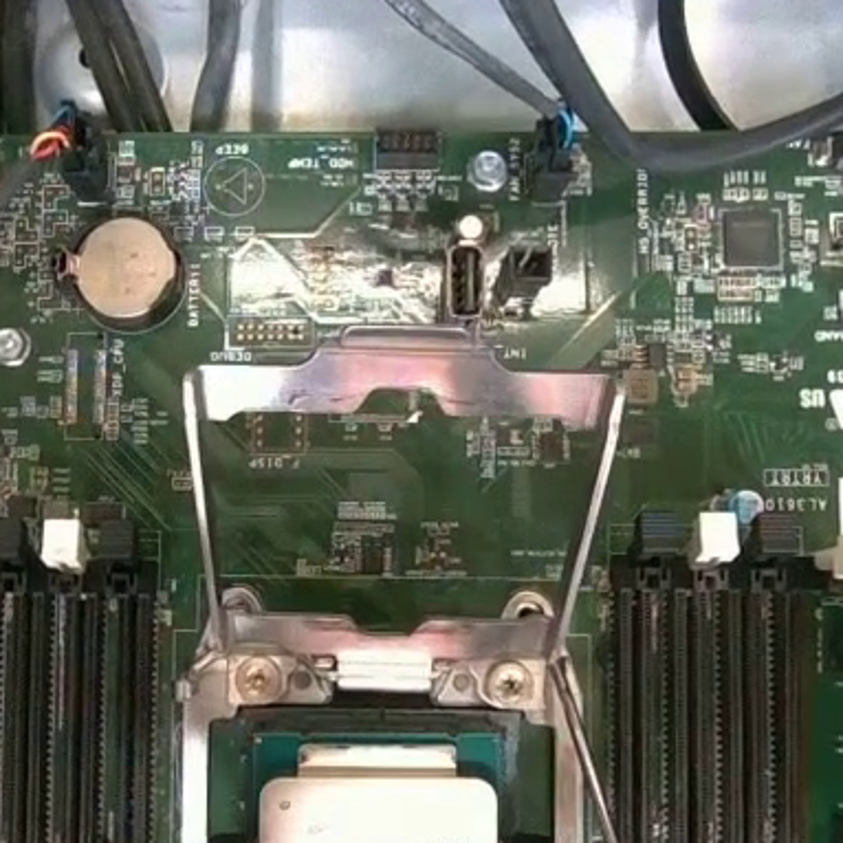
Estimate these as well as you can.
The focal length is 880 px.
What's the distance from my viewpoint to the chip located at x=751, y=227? about 17 cm
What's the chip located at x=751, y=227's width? about 1 cm
